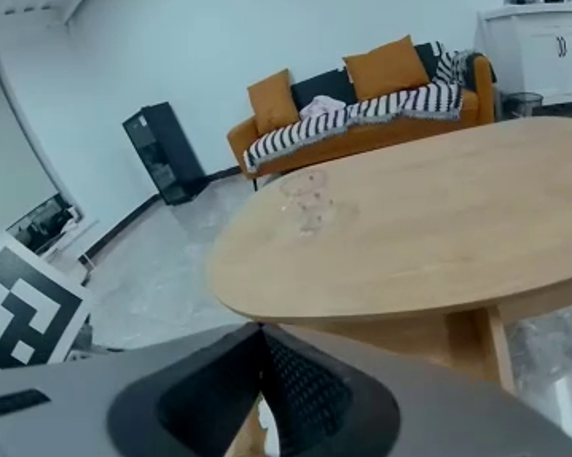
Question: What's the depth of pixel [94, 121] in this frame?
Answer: Somewhere near 2.10 m.

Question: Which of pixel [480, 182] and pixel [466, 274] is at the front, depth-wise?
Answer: Pixel [466, 274] is closest.

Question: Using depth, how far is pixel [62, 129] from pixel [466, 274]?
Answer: I get 3.16 m.

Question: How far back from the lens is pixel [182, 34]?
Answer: The camera is 1.65 m from pixel [182, 34].

